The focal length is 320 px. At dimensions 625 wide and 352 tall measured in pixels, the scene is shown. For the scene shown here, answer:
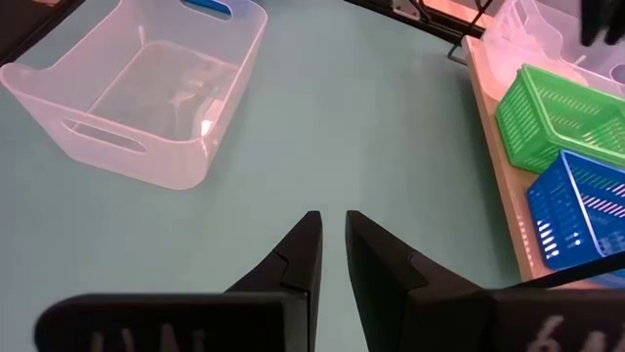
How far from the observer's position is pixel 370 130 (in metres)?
0.386

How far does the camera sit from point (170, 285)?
0.235 m

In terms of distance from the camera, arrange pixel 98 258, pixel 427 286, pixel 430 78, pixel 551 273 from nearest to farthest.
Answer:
1. pixel 427 286
2. pixel 98 258
3. pixel 551 273
4. pixel 430 78

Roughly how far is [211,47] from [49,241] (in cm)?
24.8

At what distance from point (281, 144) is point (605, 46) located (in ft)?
1.619

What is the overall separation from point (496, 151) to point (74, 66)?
16.95 inches

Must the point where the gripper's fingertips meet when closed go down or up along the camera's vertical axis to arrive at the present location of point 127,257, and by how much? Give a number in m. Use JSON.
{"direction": "down", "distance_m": 0.043}

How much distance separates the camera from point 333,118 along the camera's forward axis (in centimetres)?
37.8

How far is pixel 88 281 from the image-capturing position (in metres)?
0.221

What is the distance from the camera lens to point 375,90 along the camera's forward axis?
430 mm

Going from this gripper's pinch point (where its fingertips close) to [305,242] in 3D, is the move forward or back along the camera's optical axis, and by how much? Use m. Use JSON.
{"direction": "back", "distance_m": 0.028}

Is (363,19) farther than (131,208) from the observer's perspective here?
Yes

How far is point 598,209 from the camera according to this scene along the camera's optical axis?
1.131ft

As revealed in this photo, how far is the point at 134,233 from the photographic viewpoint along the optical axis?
0.810ft

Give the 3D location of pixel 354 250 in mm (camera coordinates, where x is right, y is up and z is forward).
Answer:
(12, -23, 96)

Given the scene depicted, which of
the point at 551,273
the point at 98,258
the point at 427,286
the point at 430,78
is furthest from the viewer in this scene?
the point at 430,78

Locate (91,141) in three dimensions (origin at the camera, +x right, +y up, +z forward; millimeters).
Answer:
(-163, 25, 232)

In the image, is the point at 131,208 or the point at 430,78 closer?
the point at 131,208

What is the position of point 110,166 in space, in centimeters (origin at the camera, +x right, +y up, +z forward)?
(-16.7, 0.7, 26.1)

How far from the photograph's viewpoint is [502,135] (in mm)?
378

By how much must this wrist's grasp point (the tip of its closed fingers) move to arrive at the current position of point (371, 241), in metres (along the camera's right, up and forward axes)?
(0.004, 0.002, -0.026)

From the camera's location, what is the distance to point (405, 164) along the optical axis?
1.221 feet

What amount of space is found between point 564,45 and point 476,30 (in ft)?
0.430

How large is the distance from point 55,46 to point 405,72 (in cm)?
42.7

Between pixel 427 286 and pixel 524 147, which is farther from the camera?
pixel 524 147

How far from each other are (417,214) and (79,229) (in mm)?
303

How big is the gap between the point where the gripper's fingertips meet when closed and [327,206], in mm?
202
